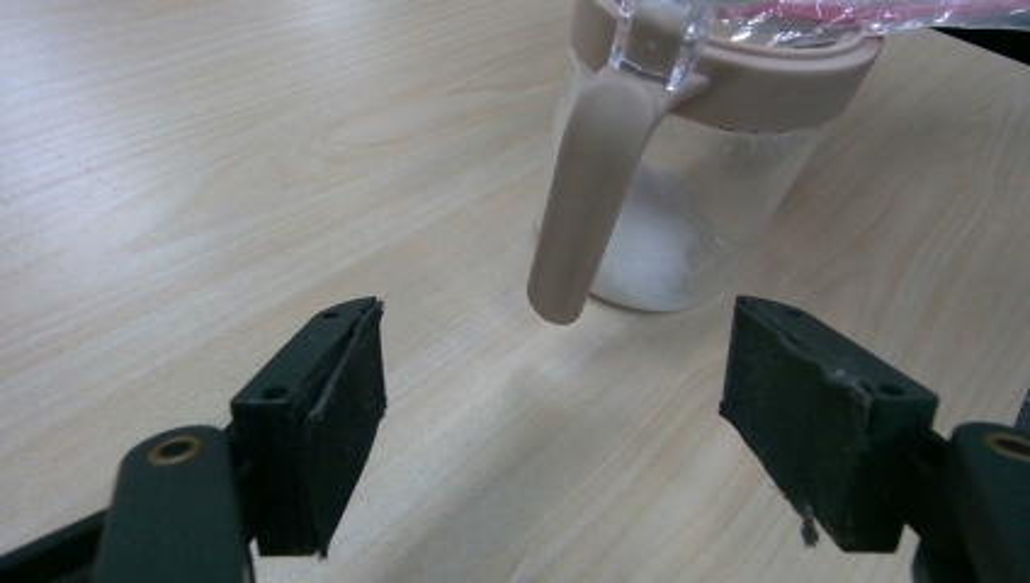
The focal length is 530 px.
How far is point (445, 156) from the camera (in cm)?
23.3
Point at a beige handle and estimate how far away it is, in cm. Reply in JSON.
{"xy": [623, 103], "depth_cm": 11.0}
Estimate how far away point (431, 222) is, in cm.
20.5
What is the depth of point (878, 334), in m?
0.195
